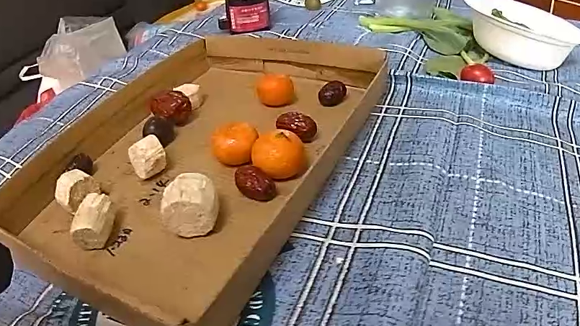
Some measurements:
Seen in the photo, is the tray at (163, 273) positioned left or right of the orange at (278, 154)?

Left.

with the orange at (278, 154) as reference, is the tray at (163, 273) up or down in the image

Down.

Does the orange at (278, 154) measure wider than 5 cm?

No.

